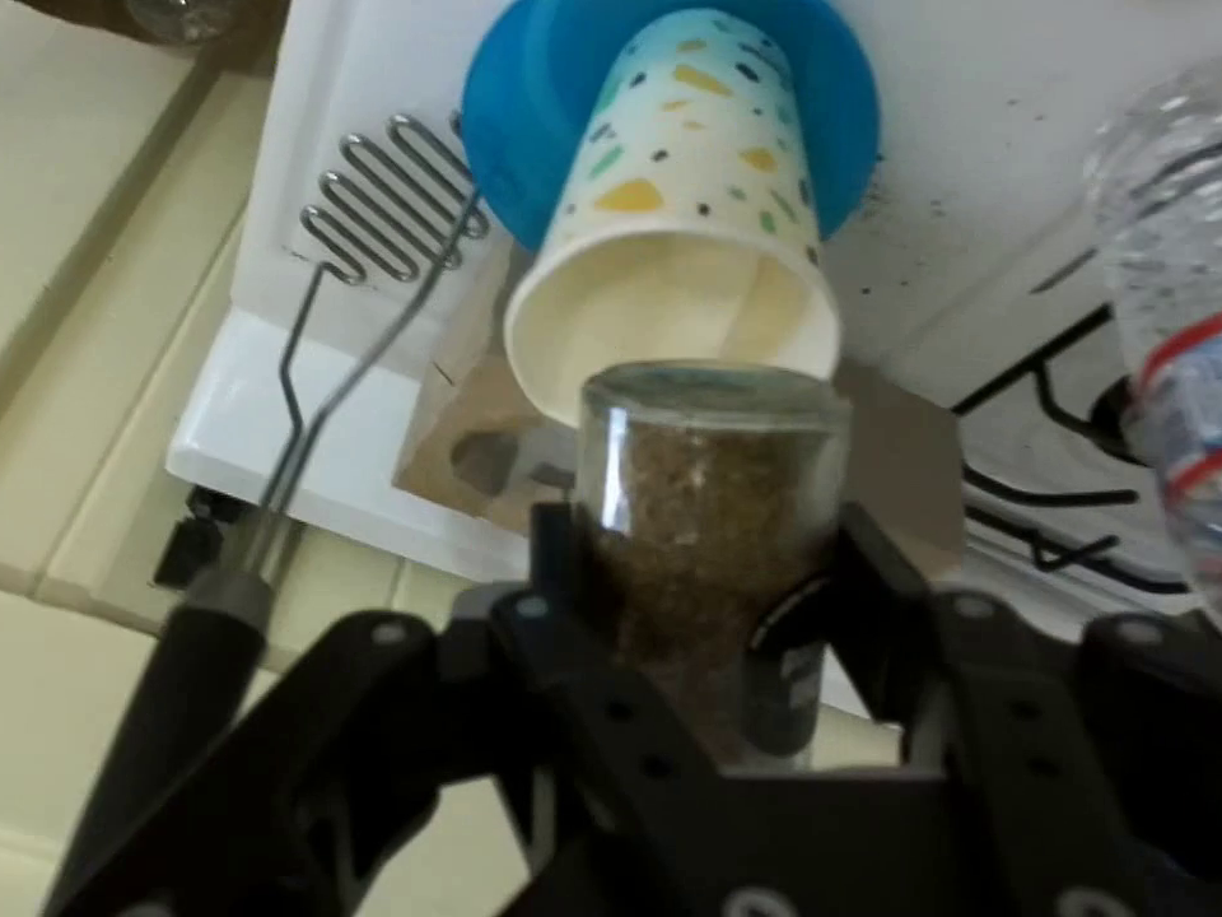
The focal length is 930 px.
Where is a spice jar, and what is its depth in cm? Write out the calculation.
Location: (713, 437)
Edges: (589, 555), (818, 570)
Span in the image = √((818 − 589)² + (570 − 555)²) = 229 px
Physical span ≈ 3.6 cm
Depth = focal length × physical span / span in the image = 930 × 3.6 / 229 = 14.6 cm
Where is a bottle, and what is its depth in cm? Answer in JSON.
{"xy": [1206, 176], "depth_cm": 24.3}
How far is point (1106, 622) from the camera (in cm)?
12.0
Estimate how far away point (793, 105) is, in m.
0.270
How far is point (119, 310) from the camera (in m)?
0.524
